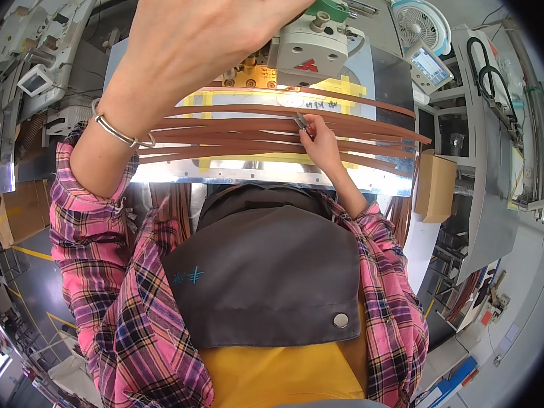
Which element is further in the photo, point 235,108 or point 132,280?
point 235,108

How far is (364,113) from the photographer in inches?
19.02

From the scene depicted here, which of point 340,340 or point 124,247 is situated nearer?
point 340,340

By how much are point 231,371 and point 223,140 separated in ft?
1.437

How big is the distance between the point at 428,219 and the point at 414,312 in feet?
3.229

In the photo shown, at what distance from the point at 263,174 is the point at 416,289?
1385mm

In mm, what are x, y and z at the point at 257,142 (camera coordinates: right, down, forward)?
(-32, -139, 459)

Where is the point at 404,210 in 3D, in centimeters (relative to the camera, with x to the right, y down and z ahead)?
(70.6, 2.9, 94.2)

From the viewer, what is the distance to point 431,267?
5.765 ft

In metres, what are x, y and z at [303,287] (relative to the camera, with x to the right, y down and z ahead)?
(0.032, 0.083, 0.194)

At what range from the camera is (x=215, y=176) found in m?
0.475

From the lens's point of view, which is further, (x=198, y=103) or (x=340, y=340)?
(x=198, y=103)

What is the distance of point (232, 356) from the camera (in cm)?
14.6

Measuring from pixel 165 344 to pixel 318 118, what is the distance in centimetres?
43.8

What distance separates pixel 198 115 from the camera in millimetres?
438

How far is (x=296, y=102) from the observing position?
461mm

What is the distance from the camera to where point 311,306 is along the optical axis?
182 millimetres

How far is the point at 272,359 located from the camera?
0.145 metres

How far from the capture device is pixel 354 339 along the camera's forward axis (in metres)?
0.162

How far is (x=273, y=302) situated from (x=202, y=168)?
1.222 feet

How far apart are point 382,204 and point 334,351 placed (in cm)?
93.2

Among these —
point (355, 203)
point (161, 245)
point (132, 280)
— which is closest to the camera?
point (132, 280)

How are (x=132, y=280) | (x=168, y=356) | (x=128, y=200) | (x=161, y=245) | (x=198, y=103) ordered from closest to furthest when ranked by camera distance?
(x=168, y=356)
(x=132, y=280)
(x=161, y=245)
(x=198, y=103)
(x=128, y=200)
